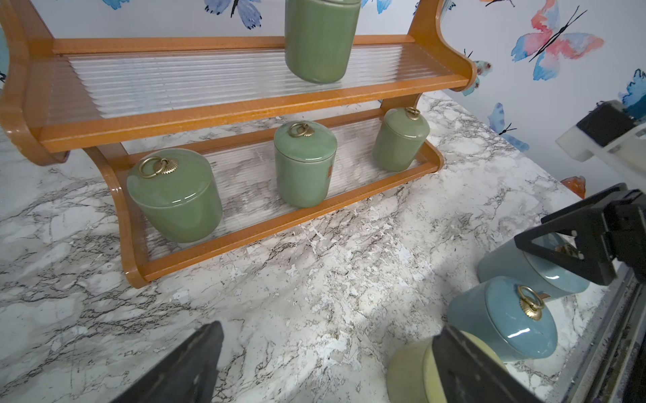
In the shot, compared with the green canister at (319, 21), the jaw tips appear lower.
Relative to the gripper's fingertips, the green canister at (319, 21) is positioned 6 millimetres left, 137 millimetres up and 202 millimetres forward.
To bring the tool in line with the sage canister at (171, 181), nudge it left.
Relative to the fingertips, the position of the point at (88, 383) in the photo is lower.
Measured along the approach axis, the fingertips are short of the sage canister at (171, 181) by 145 millimetres.
